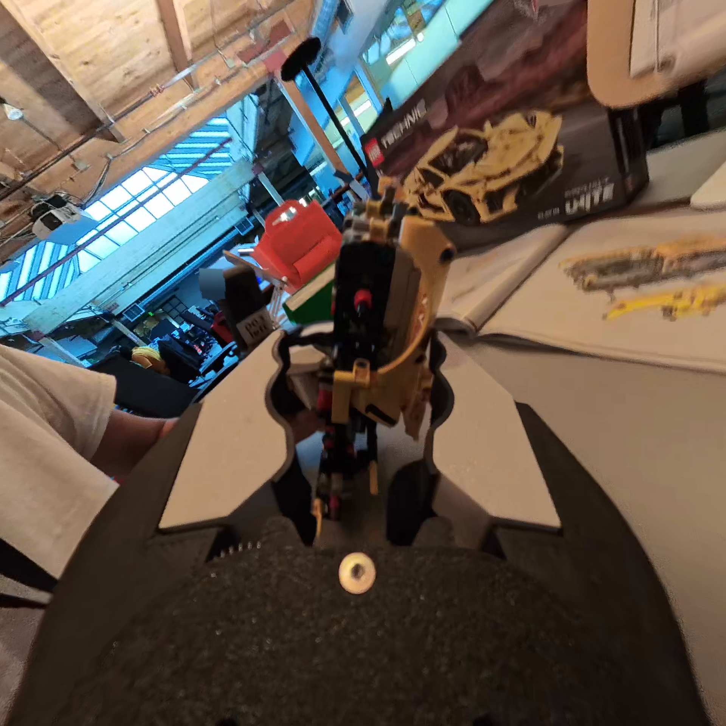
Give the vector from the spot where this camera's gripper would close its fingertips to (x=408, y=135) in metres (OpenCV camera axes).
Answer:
(0.077, -0.364, 0.354)

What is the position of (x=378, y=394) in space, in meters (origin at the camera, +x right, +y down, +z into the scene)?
(0.007, 0.015, 0.143)

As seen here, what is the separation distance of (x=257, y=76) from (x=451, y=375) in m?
6.26

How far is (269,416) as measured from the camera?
0.280ft

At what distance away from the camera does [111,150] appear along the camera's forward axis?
4.05 meters

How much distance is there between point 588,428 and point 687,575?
0.285ft

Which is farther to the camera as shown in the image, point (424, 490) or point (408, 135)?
point (408, 135)

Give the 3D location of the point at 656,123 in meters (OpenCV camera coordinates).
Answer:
(1.611, -1.318, 1.673)

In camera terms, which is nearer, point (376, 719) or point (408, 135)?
point (376, 719)

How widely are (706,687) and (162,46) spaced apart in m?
5.80

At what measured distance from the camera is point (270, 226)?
1.08 m

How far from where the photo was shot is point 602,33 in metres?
0.28

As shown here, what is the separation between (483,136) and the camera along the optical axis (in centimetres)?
42.6

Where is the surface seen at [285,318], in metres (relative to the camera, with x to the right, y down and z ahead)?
(-0.299, -0.171, 1.179)

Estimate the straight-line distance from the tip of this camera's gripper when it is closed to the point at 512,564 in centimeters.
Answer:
11.4

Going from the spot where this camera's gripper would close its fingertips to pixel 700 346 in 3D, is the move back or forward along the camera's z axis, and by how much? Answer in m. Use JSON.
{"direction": "forward", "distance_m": 0.046}

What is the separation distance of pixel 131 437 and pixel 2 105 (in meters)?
4.86

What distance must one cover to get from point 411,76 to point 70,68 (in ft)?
13.67

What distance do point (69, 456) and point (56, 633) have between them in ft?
1.11

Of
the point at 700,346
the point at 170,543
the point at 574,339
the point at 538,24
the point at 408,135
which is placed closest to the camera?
the point at 170,543

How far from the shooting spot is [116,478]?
391mm

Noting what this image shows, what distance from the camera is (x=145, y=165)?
427.1 centimetres

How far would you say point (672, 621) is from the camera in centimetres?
4.7

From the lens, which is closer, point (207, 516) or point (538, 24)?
point (207, 516)

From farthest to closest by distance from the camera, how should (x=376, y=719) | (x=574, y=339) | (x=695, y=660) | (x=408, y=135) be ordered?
(x=408, y=135), (x=574, y=339), (x=695, y=660), (x=376, y=719)

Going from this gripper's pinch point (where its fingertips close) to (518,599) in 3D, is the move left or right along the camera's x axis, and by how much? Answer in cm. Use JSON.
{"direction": "right", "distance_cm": 2.5}

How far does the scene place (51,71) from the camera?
3019mm
